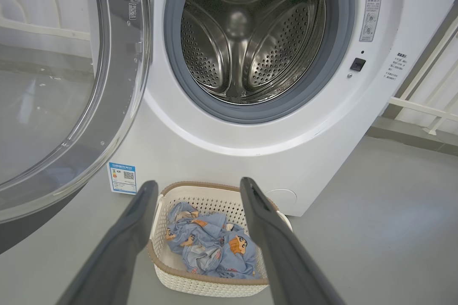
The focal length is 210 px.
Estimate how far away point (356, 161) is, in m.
0.97
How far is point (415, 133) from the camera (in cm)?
126.5
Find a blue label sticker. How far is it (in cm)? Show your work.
Location: (123, 177)
Edges: (110, 179), (135, 177)
Apparent size = √((135 - 110)² + (179 - 177)²) = 25 px
True size ≈ 6.8 cm
Depth = focal length × true size / apparent size = 210 × 6.8 / 25 = 57.1 cm
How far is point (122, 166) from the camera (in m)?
0.51
